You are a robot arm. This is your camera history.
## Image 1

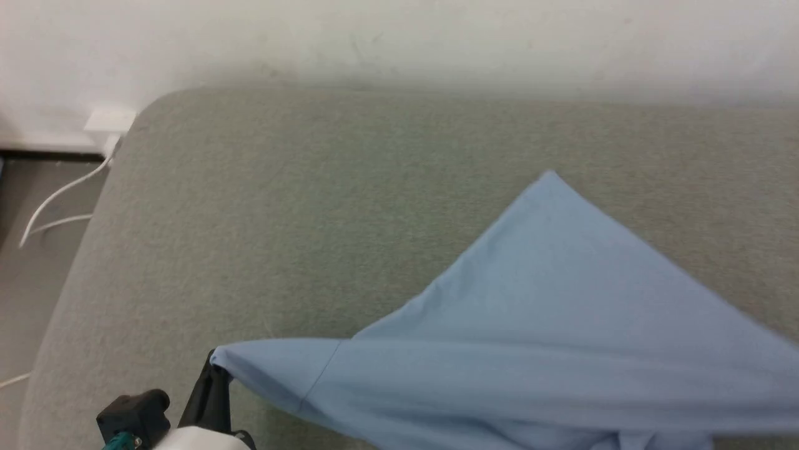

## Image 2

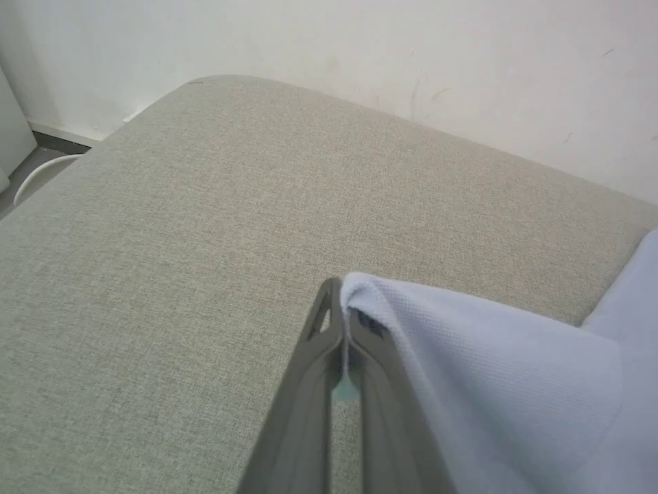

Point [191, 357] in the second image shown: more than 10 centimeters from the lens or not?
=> Yes
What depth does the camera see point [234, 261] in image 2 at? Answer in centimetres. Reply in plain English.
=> Depth: 23.0 centimeters.
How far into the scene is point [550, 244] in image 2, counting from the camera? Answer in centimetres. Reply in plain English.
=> Approximately 28.4 centimeters.
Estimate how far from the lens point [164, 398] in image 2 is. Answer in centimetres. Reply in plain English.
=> Its depth is about 17.8 centimeters.
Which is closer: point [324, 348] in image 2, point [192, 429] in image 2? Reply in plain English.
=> Point [324, 348] in image 2 sits closer.
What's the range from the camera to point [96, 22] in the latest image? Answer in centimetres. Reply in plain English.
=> 60.3 centimeters.
